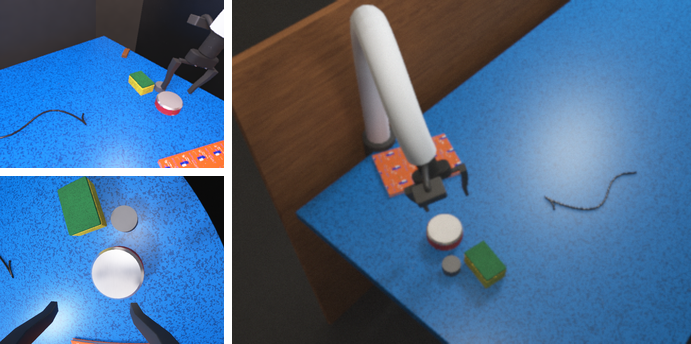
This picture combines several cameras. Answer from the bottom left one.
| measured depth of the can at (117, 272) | 0.223 m |
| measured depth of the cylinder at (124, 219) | 0.222 m |
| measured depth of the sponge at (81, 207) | 0.215 m |
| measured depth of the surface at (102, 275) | 0.229 m |
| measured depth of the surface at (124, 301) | 0.264 m |
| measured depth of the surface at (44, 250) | 0.287 m |
